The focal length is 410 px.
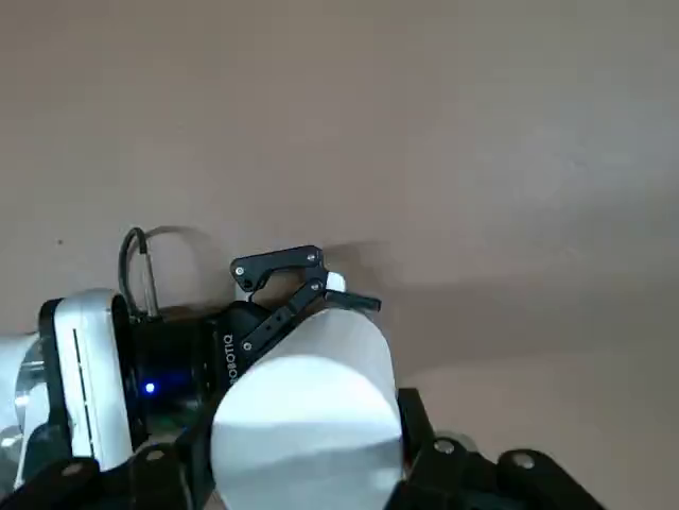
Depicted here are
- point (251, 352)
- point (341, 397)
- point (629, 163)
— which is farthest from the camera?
point (629, 163)

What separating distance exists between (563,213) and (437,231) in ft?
0.304

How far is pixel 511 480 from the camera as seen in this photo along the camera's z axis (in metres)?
0.094

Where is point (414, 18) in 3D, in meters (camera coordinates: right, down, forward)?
(0.055, -0.178, 0.305)

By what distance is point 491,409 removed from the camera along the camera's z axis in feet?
1.027

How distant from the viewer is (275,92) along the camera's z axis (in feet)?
1.043

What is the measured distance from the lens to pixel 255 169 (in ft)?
1.057

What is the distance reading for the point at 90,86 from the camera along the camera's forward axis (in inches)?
13.09

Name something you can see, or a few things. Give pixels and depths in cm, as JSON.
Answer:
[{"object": "white lid", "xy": [308, 414], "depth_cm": 11.7}]

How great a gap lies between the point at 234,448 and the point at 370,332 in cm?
9.0

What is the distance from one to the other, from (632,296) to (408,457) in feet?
0.882

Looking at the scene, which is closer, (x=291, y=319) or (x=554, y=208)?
(x=291, y=319)

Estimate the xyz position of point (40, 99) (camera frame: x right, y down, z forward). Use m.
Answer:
(-0.248, -0.130, 0.337)

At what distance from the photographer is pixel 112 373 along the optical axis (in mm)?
205

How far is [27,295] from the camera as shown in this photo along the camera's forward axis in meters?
0.346

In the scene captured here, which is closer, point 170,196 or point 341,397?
point 341,397

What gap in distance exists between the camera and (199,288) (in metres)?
0.331

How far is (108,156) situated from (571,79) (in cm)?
36.3
